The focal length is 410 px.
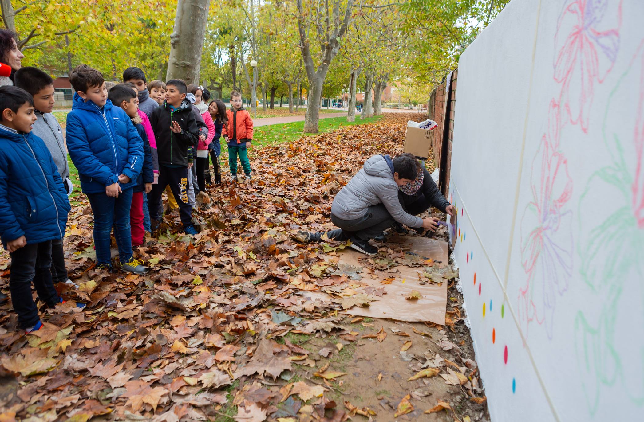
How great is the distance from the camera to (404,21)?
15570 mm

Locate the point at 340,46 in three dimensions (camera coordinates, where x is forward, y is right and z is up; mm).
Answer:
(17922, 811, 7123)

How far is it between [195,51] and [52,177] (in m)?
5.64

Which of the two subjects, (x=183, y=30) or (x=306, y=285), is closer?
(x=306, y=285)

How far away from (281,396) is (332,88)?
62476 mm

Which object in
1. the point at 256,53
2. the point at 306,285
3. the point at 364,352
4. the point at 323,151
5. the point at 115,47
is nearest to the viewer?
the point at 364,352

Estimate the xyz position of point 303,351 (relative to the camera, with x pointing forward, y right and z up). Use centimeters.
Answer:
(283, -12, -96)

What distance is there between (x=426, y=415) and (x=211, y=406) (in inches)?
47.9

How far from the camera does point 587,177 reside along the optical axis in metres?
1.28

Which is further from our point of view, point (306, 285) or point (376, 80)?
point (376, 80)

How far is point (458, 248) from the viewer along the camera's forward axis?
421 centimetres

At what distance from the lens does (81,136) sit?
3566 millimetres

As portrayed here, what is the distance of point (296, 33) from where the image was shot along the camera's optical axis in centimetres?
1977

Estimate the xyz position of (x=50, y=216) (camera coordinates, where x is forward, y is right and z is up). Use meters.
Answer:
(3.00, -1.96, -0.04)

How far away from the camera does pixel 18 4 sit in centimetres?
1667

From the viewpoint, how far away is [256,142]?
1424 cm

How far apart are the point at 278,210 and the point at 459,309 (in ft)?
10.5

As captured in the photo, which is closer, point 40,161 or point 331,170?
point 40,161

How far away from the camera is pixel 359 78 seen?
3941cm

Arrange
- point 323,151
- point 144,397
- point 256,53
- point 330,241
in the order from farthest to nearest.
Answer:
point 256,53, point 323,151, point 330,241, point 144,397

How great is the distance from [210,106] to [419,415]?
6.63m

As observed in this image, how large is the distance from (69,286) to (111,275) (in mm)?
387

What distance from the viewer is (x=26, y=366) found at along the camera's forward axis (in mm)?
2590
